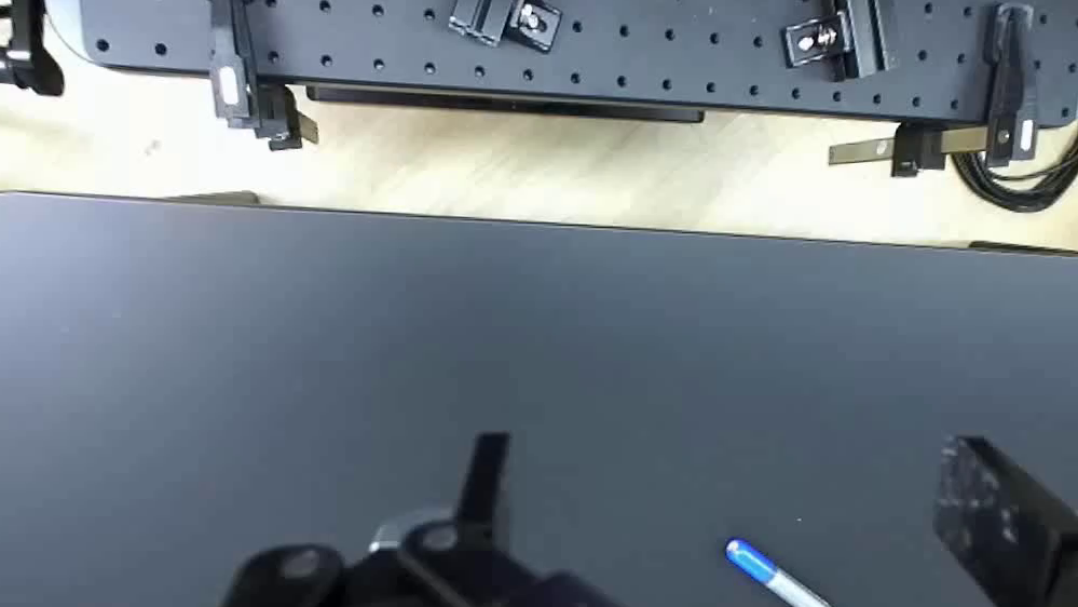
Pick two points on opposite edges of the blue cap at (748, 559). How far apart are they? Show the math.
True size: about 4.4 cm
Endpoints: (727, 543), (772, 577)
Size in the image = sqrt((772 - 727)^2 + (577 - 543)^2) = 56 px
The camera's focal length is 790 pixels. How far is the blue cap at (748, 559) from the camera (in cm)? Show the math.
Distance from the camera = focal length * true size / size in the image = 790 * 4.4 / 56 = 62.1 cm
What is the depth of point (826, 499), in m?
0.619
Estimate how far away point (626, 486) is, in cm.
58.3
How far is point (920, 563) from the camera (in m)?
0.650
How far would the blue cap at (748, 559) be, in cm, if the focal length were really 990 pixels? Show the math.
Distance from the camera = focal length * true size / size in the image = 990 * 4.4 / 56 = 77.8 cm
